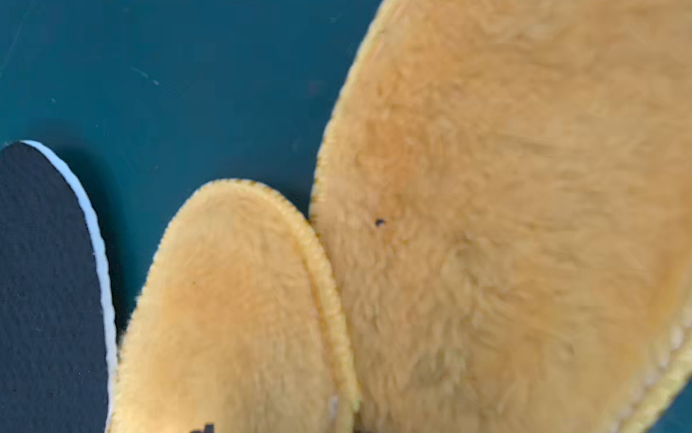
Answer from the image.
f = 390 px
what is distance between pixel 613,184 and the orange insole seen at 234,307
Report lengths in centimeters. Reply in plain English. Pixel 613,184 and the orange insole seen at 234,307 sit about 8.5 centimeters from each other.
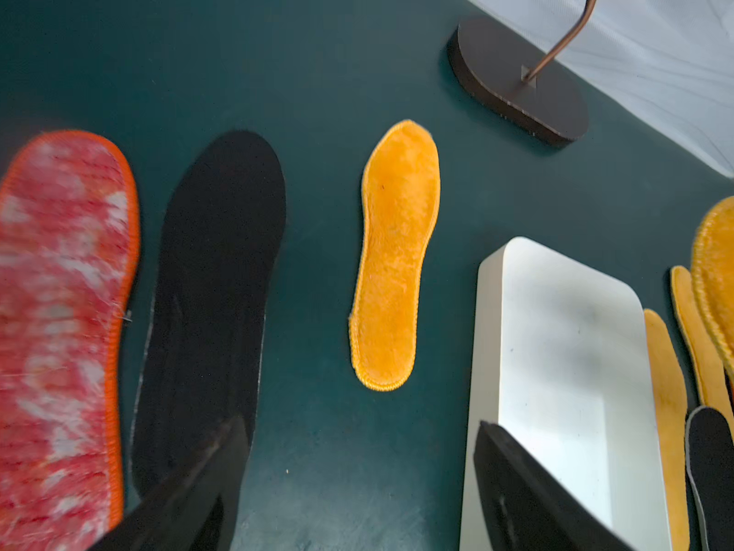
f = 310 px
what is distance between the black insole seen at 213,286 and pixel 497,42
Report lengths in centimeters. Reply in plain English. The black insole seen at 213,286 and pixel 497,42 sit about 41.8 centimeters from each other.
